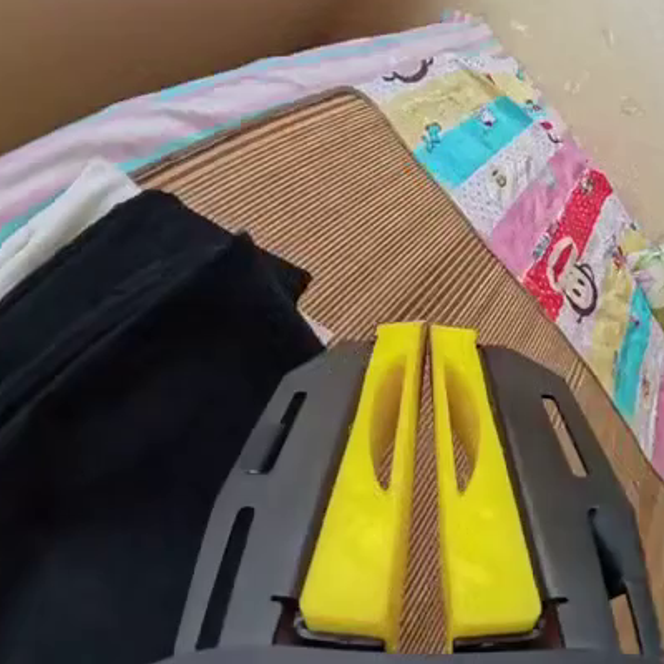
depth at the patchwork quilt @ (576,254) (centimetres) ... 152
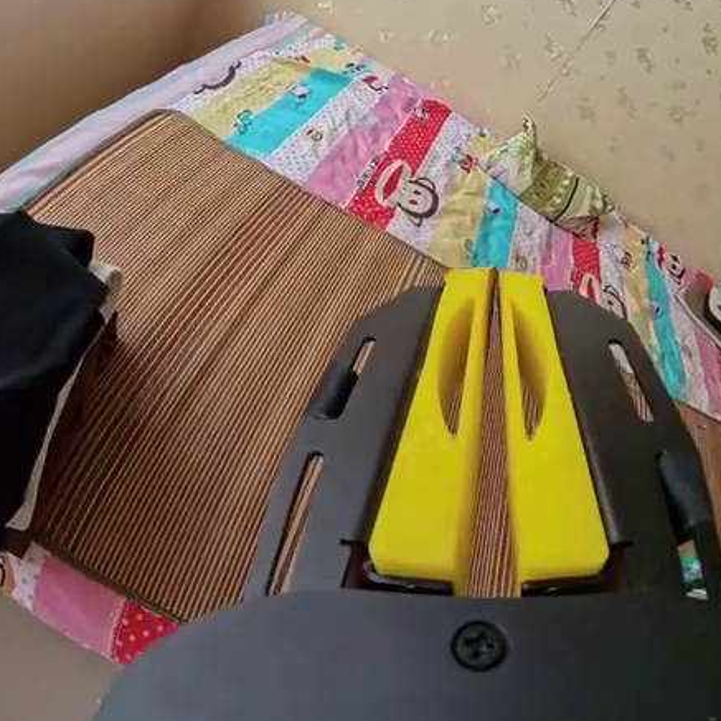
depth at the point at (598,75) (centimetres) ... 162
